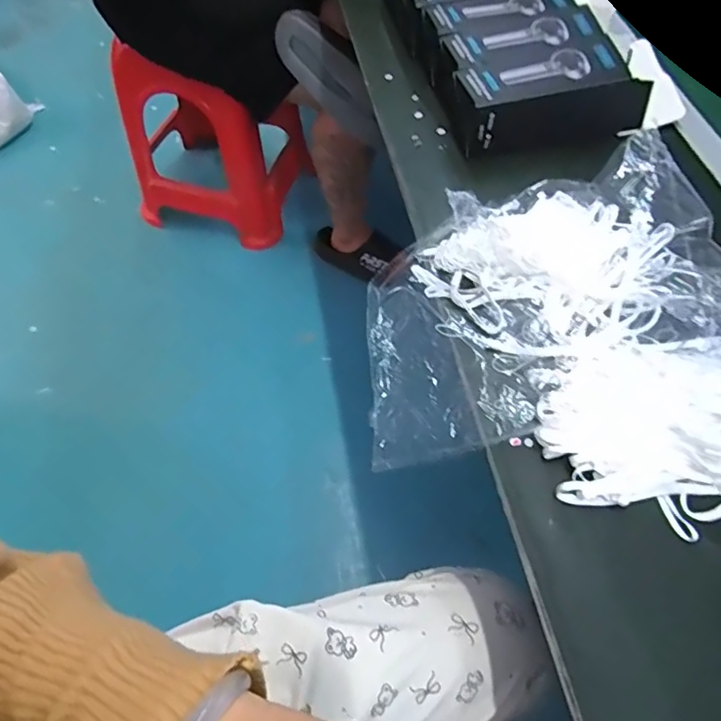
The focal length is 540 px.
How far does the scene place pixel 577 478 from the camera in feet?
1.213

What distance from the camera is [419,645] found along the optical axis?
0.442 m

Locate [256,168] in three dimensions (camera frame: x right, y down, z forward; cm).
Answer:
(-26.6, -49.1, 139.2)

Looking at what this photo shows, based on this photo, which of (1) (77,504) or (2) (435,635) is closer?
(2) (435,635)

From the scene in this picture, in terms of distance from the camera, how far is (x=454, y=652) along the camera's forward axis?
0.445 metres

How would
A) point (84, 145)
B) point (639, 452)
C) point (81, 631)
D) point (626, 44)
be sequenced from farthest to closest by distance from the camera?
point (84, 145), point (626, 44), point (639, 452), point (81, 631)

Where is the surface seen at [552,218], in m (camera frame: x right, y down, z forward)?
(0.171, -0.127, 0.484)

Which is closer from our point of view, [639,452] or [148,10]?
[639,452]

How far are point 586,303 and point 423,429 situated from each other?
0.173 meters

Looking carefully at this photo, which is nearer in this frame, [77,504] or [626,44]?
[626,44]

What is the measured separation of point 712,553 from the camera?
0.350 m

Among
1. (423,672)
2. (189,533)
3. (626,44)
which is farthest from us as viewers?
(189,533)

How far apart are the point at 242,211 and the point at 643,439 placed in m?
1.287

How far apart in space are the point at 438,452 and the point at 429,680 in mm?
195

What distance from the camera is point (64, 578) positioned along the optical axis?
0.320 meters

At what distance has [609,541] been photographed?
1.186ft

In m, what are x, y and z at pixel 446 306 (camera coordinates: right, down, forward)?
(0.074, -0.046, 0.465)

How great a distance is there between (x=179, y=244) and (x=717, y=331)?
4.530ft

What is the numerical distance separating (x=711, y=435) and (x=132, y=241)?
1.515 metres

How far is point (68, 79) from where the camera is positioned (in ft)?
5.833

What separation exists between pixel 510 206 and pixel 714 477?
0.276 m

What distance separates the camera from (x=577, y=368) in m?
0.415

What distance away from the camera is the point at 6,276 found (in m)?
1.524
